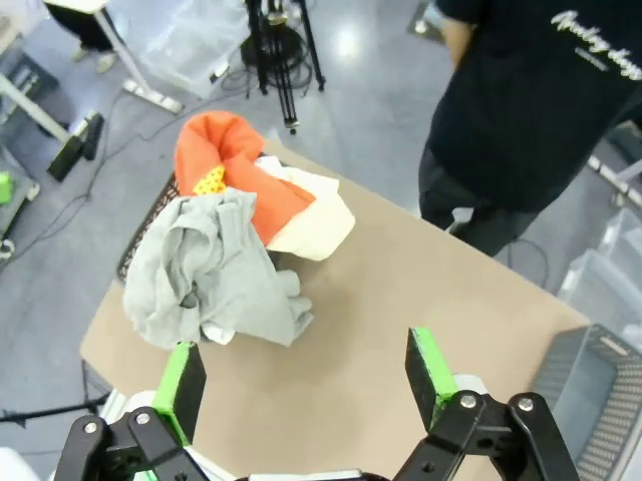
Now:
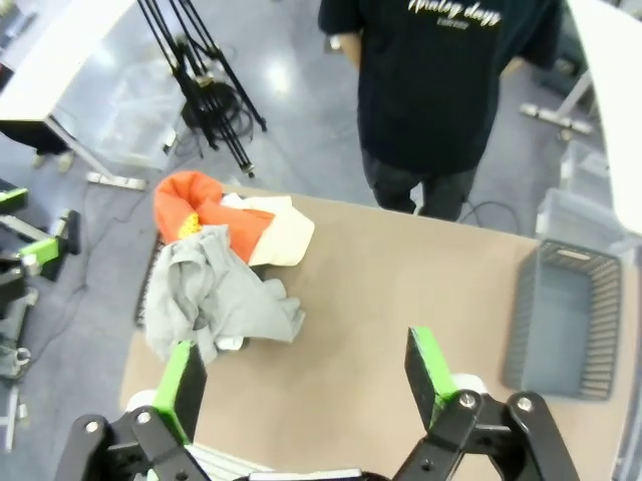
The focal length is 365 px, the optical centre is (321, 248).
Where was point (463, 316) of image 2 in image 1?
[482, 373]
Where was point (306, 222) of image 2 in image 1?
[347, 216]
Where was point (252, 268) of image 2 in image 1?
[269, 252]
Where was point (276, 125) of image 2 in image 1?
[334, 88]
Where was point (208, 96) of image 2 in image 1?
[275, 36]
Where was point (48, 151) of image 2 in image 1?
[93, 47]
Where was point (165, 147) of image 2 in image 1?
[212, 76]
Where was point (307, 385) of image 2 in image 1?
[290, 396]
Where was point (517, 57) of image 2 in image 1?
[634, 117]
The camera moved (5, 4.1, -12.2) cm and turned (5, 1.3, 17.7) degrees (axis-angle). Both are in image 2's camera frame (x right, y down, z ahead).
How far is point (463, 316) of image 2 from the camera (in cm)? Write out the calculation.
In image 1: (482, 373)
Lens distortion: too large to triangulate
Depth ≈ 70.1 cm
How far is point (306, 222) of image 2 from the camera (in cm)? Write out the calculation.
In image 1: (347, 216)
Lens distortion: small
Without the rotation = (347, 216) rotated by (-5, -1.3, -17.7) degrees = (333, 242)
Disparity in x = 333 − 306 = 27 px
Pixels from centre = 333 − 321 = 12 px
Depth = (focal length × move right − pixels from centre × move ahead) / disparity = (365 × 5 − 12 × (-12.2)) / 27 = (1825 − (-146.4)) / 27 = 1971.4 / 27 = 73.0 cm
